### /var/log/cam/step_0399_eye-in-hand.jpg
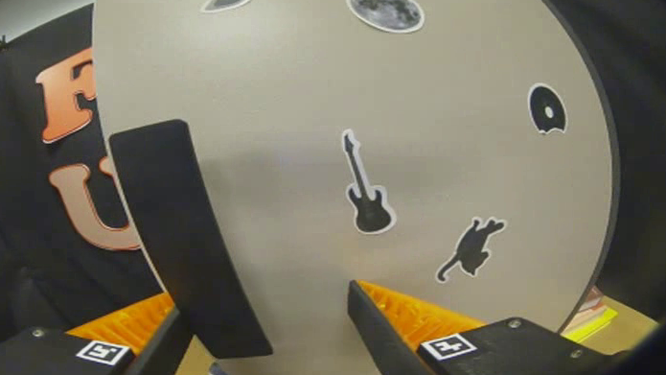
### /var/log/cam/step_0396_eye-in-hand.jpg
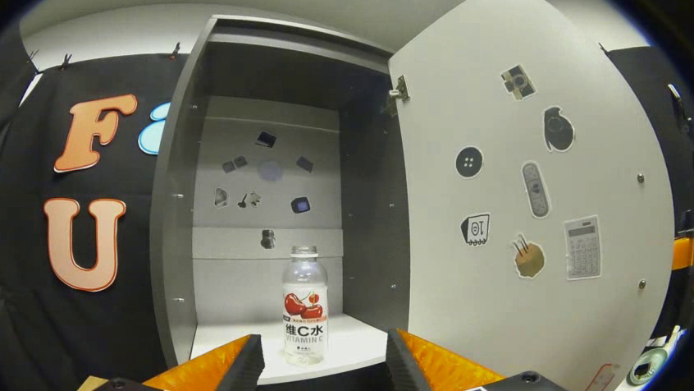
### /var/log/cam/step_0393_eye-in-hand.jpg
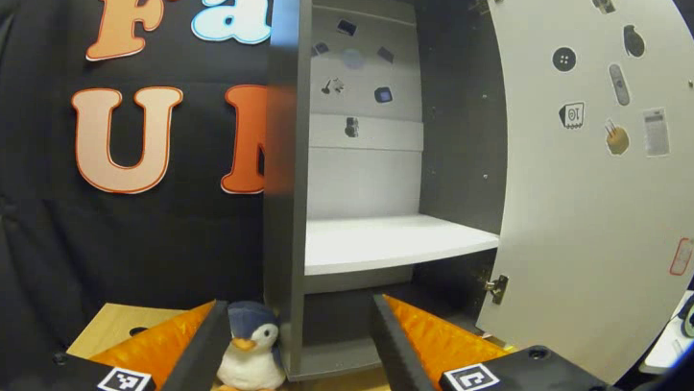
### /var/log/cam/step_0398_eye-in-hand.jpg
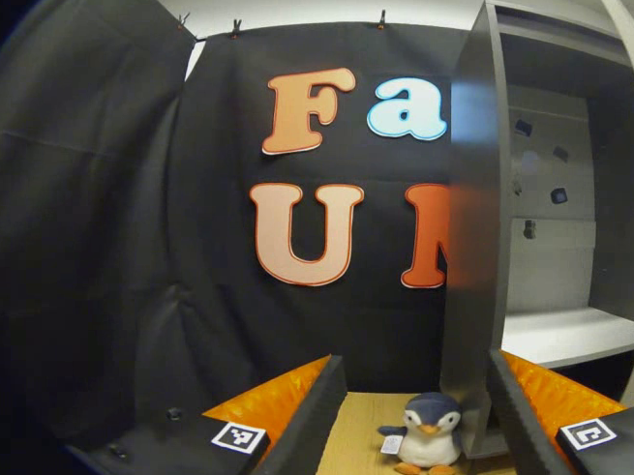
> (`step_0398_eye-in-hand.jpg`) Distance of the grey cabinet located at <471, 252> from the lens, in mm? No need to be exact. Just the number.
453
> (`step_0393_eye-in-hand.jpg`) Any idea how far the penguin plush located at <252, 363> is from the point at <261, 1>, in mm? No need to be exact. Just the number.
1014
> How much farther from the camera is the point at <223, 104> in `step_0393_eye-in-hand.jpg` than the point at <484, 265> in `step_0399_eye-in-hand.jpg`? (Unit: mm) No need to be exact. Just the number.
505
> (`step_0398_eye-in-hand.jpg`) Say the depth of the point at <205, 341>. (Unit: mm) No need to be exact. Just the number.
907
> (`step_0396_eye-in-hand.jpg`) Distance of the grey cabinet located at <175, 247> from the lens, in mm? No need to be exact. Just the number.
296
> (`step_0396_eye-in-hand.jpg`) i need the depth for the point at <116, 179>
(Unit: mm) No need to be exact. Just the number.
546
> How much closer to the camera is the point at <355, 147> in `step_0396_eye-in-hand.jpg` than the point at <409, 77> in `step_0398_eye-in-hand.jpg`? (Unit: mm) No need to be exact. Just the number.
166
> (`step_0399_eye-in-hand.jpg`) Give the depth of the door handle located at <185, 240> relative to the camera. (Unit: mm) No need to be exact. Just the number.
103
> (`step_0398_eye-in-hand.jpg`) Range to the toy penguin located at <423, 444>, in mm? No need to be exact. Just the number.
437
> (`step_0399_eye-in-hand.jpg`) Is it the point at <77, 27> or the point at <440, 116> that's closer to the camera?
point at <440, 116>
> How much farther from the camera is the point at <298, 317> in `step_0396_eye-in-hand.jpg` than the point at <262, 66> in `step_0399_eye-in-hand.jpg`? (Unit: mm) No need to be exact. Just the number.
179
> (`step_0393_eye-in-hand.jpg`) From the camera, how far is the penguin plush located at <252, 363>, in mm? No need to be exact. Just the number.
436
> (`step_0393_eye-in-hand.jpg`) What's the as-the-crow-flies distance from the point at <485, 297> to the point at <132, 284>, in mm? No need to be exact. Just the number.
875
